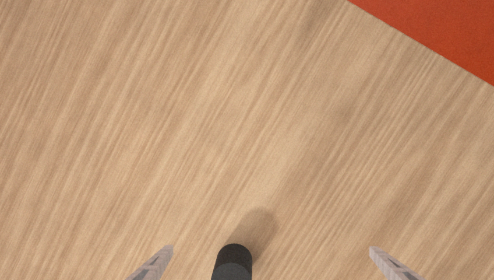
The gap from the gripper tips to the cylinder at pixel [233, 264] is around 89 mm.
